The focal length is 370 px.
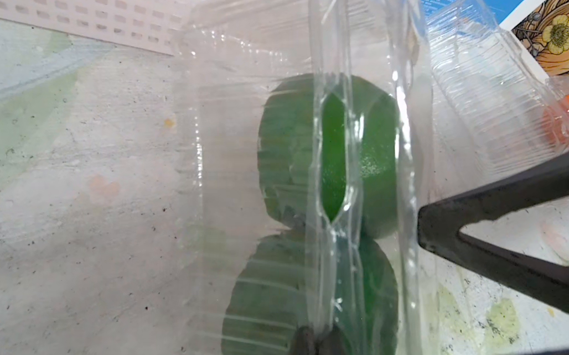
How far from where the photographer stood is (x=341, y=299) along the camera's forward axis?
107mm

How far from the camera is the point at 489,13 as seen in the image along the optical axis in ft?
1.449

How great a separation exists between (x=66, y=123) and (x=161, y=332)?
4.92 inches

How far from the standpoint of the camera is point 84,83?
246 millimetres

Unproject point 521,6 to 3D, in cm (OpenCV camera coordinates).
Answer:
(32.0, -21.7, 45.6)

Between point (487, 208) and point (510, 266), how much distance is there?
0.075ft

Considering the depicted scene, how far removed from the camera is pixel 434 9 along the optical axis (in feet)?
1.381

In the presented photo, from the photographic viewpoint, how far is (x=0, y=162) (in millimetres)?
206

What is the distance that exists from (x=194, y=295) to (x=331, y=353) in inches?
5.52

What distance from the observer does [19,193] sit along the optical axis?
0.203 meters

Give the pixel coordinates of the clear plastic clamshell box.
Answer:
(203, 162)

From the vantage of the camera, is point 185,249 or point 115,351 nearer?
point 115,351

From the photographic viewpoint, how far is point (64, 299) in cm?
19.0

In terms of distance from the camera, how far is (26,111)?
0.734ft

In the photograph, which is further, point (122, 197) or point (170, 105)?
point (170, 105)

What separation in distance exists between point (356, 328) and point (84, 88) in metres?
0.220

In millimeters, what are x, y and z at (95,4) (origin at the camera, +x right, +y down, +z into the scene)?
(-114, -100, 229)

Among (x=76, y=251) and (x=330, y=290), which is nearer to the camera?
(x=330, y=290)
